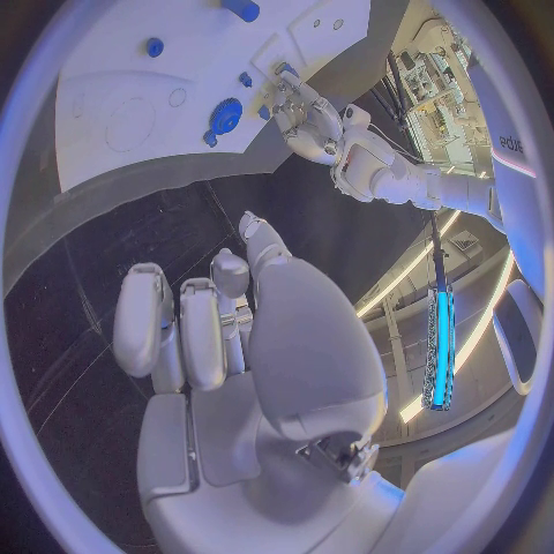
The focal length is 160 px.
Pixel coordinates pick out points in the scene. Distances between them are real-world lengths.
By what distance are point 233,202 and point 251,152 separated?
61.5 cm

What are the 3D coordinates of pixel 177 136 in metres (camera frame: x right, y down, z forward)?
(-0.153, -0.183, 0.187)

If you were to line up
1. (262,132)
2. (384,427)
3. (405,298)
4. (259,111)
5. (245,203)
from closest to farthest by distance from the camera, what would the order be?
(259,111) < (262,132) < (245,203) < (384,427) < (405,298)

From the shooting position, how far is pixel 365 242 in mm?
1120

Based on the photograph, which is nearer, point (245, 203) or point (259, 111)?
point (259, 111)

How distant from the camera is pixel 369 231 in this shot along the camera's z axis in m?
1.080

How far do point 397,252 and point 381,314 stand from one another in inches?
83.26

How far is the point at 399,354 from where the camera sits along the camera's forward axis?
175.3 centimetres

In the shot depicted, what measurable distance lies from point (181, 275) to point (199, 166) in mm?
670

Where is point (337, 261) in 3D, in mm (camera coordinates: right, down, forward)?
(536, -101, 1195)

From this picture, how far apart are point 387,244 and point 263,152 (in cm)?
120.1

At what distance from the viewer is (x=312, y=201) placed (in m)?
1.009

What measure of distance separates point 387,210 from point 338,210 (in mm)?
442

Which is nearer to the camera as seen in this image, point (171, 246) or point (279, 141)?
point (279, 141)

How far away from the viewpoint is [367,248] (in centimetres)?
113.9

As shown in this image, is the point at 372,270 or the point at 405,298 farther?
the point at 405,298

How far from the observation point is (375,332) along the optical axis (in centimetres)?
262.4

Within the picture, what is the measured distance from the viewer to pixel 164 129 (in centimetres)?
15.6

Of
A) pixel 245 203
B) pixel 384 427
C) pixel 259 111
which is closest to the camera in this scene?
pixel 259 111

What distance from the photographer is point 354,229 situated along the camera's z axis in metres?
1.079

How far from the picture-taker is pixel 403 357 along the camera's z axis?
1.695 metres

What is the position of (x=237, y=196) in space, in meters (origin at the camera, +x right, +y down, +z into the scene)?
(-0.236, -0.444, 1.007)

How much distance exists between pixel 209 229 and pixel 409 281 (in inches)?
145.02
